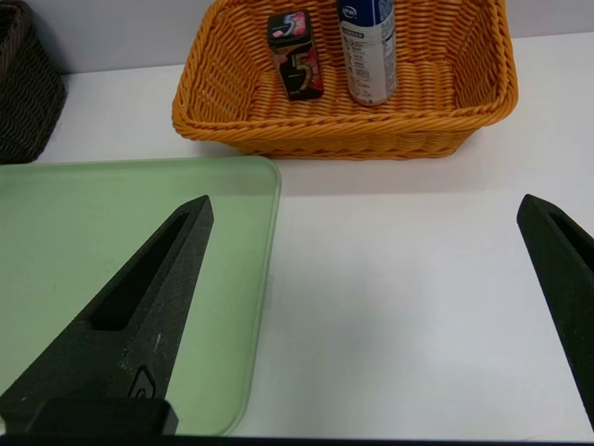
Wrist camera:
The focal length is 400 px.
**Question:** Give the depth of the spot at pixel 105,67 relative to the camera.
**Answer:** 56.8cm

**Question:** Is the gap between the camera and the spot at pixel 283,82 smaller than 20cm? (Y/N)
**Answer:** N

**Question:** Could you work out the distance between the spot at pixel 468,61 and the spot at pixel 340,53?
**Answer:** 14.1cm

**Question:** What distance separates the spot at pixel 270,331 from the camera?
**Answer:** 34.1cm

**Question:** Figure out the depth difference between the spot at pixel 468,61 and the closer spot at pixel 49,374
**Answer:** 31.7cm

**Question:** Pick the farther one: the spot at pixel 583,251 or the spot at pixel 340,53.
**Answer:** the spot at pixel 340,53

